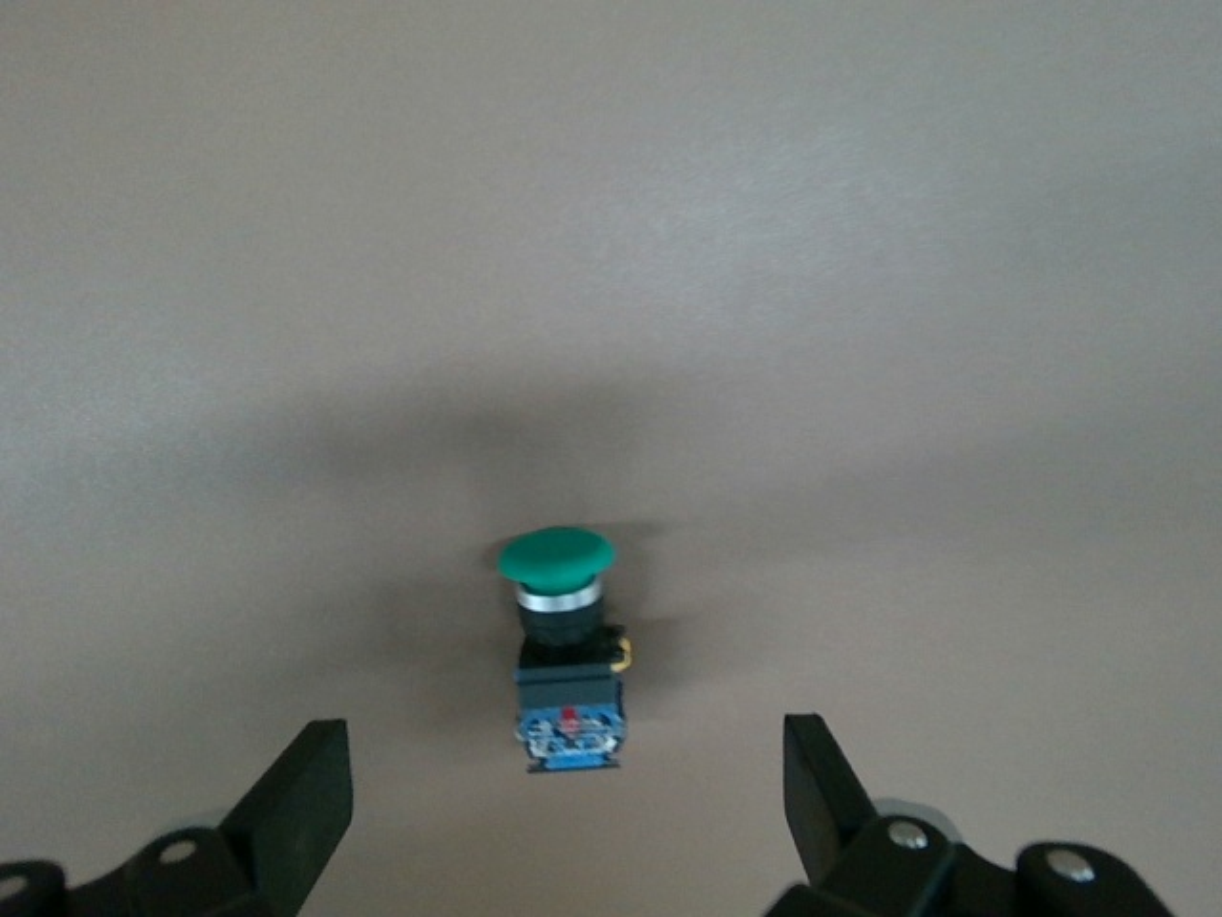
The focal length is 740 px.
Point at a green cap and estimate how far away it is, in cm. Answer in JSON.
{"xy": [554, 562], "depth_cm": 24.0}
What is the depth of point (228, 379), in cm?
25.1
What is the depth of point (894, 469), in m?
0.26
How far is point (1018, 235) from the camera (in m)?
0.24
